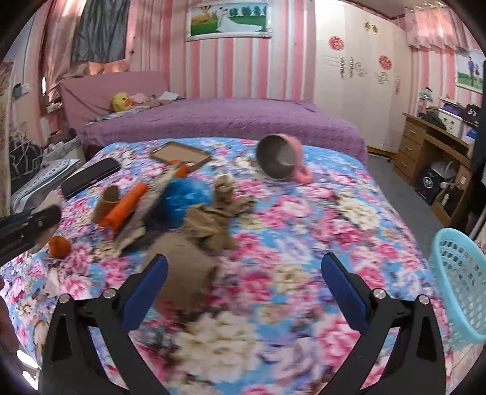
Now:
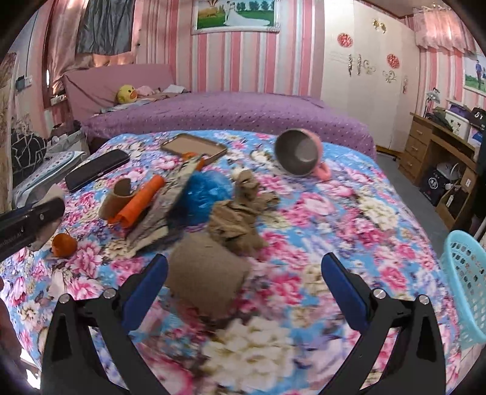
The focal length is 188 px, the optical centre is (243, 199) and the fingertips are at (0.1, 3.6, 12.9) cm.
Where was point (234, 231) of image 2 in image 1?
[205, 232]
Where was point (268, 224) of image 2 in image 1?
[243, 226]
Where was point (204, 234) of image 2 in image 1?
[179, 234]
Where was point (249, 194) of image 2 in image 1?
[224, 197]
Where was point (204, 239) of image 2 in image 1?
[178, 239]
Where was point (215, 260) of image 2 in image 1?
[187, 259]
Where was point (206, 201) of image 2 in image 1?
[182, 205]
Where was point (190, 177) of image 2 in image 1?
[168, 183]
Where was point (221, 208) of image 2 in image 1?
[195, 211]
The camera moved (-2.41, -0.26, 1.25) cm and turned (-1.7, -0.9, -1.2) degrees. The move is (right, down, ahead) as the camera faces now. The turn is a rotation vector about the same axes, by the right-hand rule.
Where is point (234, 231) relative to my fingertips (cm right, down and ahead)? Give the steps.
Same point in image 1: (205, 232)
Lens distortion: small
Without the rotation = (205, 232) rotated by (1.7, 0.9, 1.2) degrees = (208, 225)
Shift in x = 208 - 234 = -26 px
Pixels from centre = 208 - 243 = -35 px
Depth = (focal length * move right - pixels from centre * move ahead) / shift = (188 * (-2.41) - (-35) * 1.25) / (-26) = (-453.08 - (-43.75)) / (-26) = -409.33 / (-26) = 15.7 cm
Right of the camera = (x - centre x) * depth / focal length = (234 - 243) * 15.7 / 188 = -0.8 cm
Down from the camera = (y - centre y) * depth / focal length = (231 - 199) * 15.7 / 188 = 2.7 cm
From the fingertips = (right, down, depth) - fingertips = (-0.8, 2.7, 15.7) - (0.1, 3.6, 12.9) = (-0.9, -0.9, 2.8) cm
Between the fingers? no
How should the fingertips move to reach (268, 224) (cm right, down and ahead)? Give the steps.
Same point in image 1: (243, 226)
Lens distortion: small
Without the rotation = (243, 226) rotated by (1.7, 0.9, 1.2) degrees = (245, 220)
Shift in x = 245 - 268 = -23 px
Pixels from centre = 245 - 243 = 2 px
Depth = (focal length * move right - pixels from centre * move ahead) / shift = (188 * (-2.41) - 2 * 1.25) / (-23) = (-453.08 - 2.5) / (-23) = -455.58 / (-23) = 19.8 cm
Right of the camera = (x - centre x) * depth / focal length = (268 - 243) * 19.8 / 188 = 2.6 cm
Down from the camera = (y - centre y) * depth / focal length = (224 - 199) * 19.8 / 188 = 2.6 cm
From the fingertips = (right, down, depth) - fingertips = (2.6, 2.6, 19.8) - (0.1, 3.6, 12.9) = (2.5, -1.0, 6.9) cm
Between the fingers? no
